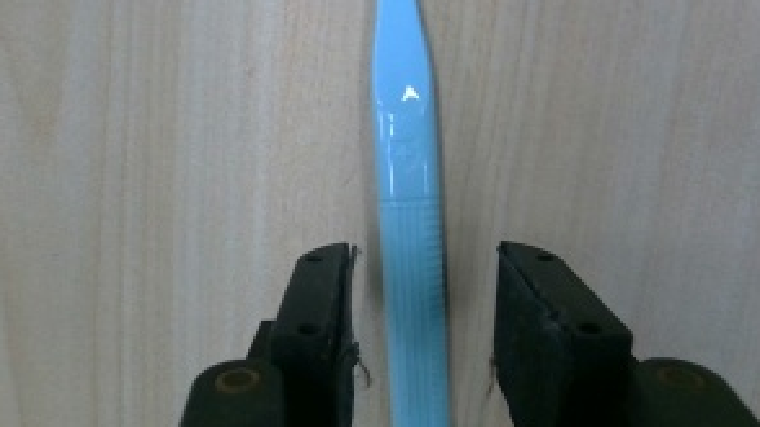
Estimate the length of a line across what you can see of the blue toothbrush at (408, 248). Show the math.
True span ≈ 1.3 cm
Edges: (382, 249), (444, 247)
Span in pixels = √((444 - 382)² + (249 - 247)²) = 62 px
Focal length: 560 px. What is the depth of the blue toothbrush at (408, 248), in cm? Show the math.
Distance = focal length × true span / span in pixels = 560 × 1.3 / 62 = 11.7 cm
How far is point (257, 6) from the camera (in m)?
0.116
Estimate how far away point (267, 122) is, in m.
0.121
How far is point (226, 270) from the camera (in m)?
0.129
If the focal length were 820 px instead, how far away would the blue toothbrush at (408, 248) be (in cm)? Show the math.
Distance = focal length × true span / span in pixels = 820 × 1.3 / 62 = 17.2 cm
